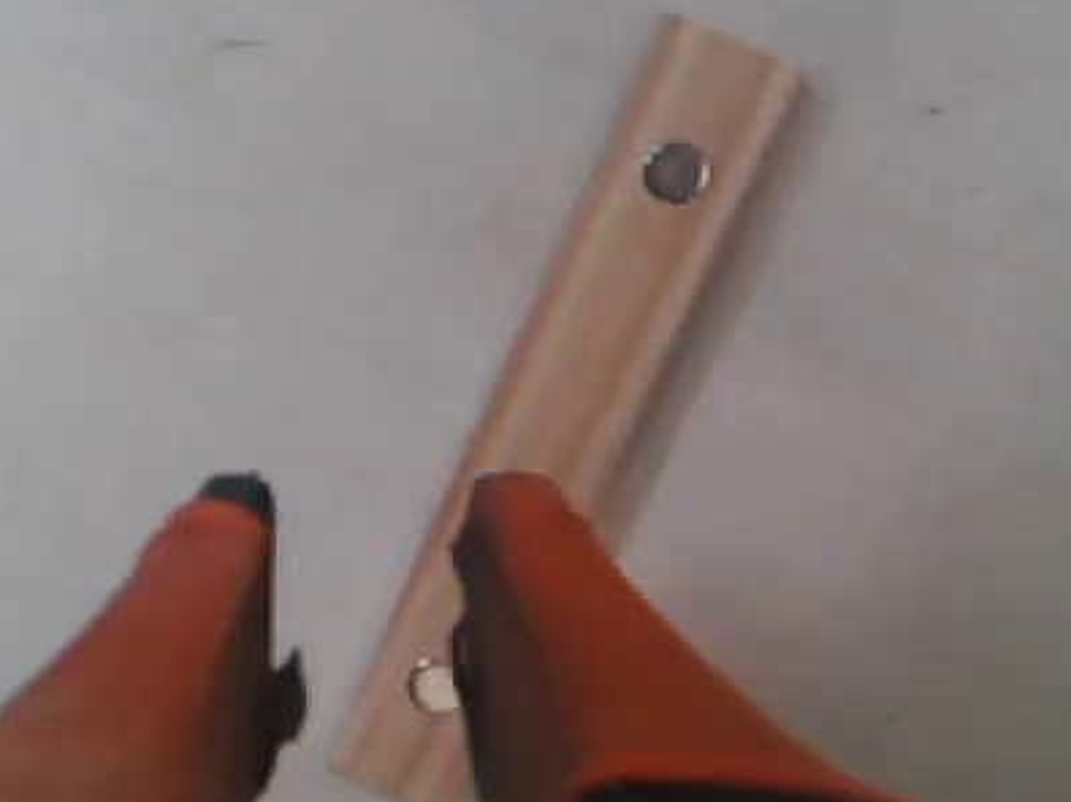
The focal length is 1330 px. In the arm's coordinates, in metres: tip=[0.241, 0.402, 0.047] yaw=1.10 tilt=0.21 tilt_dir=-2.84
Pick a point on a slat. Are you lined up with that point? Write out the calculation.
Slat: pixel (600, 329)
Going straight down, the gripper lands at: (437, 378)
Offset right in the picture ~ 0.021 m
Offset up in the picture ~ 0.008 m
Picture right, in the arm's axes = (cos(yaw), sin(yaw)) = (cos(1.10), sin(1.10)) = (0.454, 0.891)
Picture up, in the arm's axes = (-sin(yaw), cos(yaw)) = (-0.891, 0.454)
Move = offset right * picture right + offset up * picture up = 0.021 * (0.454, 0.891) + 0.008 * (-0.891, 0.454) = (0.002, 0.022) m
Target = tip + move = (0.241, 0.402) + (0.002, 0.022) = (0.243, 0.424) m
Length of the move = sqrt(0.002**2 + 0.022**2) = 0.022 m
Lined up (within 0.02 m)? 0.022 >= 0.02, so no
